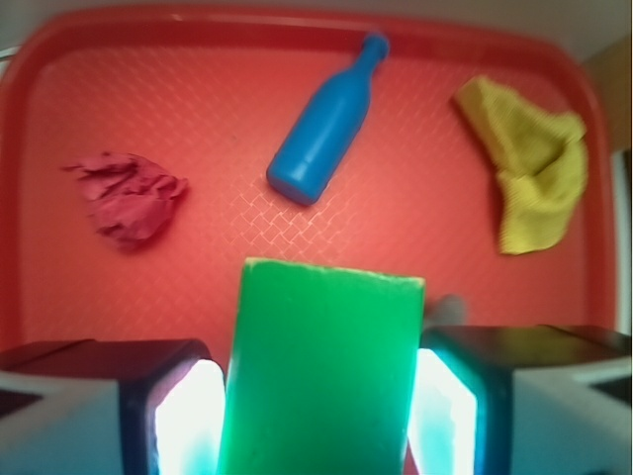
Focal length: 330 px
Seen from the camera, the spot at [466, 261] lies at a depth of twenty-two centimetres.
Relative to the camera, the spot at [66, 300] sits at a depth of nineteen centimetres.
The direct distance between the spot at [558, 26] and the spot at [451, 190] works out to fifteen centimetres.
Measured from the camera, the spot at [363, 70] is nineteen centimetres away.
The picture puts the spot at [558, 26] at a depth of twenty-one centimetres.
